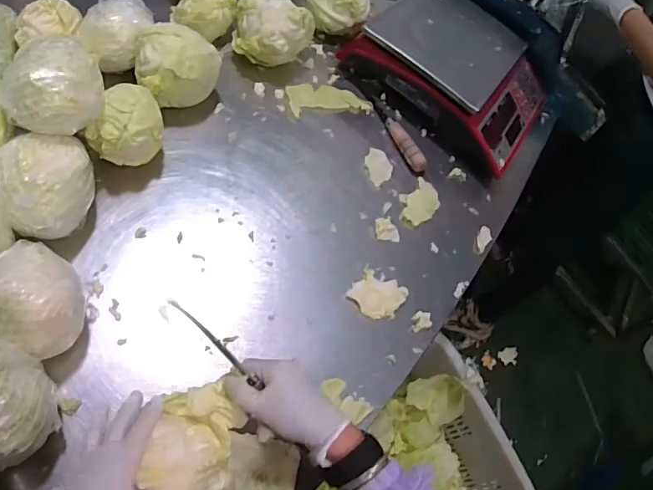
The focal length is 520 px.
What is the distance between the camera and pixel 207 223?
0.655 metres

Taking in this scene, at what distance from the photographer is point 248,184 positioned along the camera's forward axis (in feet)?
2.286

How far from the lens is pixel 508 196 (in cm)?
83.9

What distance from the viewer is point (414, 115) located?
33.07 inches

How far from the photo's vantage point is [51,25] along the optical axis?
0.639 m

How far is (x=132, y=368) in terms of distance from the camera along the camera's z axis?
1.811 ft

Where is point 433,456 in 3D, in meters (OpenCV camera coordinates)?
(0.237, 0.405, 0.958)

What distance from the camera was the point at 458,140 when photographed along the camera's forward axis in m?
0.806

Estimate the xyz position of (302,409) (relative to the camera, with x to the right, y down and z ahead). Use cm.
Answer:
(-1.6, 14.4, 44.1)

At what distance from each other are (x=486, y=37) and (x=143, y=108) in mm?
624

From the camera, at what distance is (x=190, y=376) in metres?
0.567

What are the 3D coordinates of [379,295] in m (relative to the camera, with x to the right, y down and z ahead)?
(0.070, 0.063, 0.667)

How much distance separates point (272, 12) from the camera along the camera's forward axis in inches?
28.49

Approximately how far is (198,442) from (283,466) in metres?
0.124
